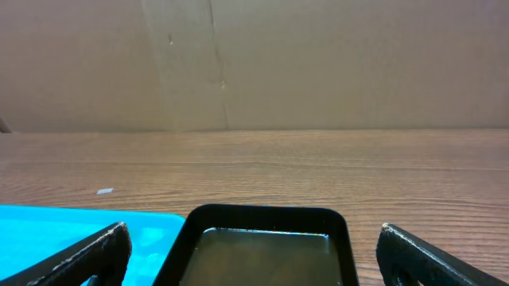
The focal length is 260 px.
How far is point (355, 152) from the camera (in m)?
0.51
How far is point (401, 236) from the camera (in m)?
0.08
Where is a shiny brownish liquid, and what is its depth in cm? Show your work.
Position in the image: (241, 257)
Endpoints: (192, 257), (337, 257)
Apparent size = 337 − 192 = 145 px
True size ≈ 17.1 cm
Distance from the camera = focal length × true size / apparent size = 260 × 17.1 / 145 = 30.7 cm
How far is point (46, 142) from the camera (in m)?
0.70
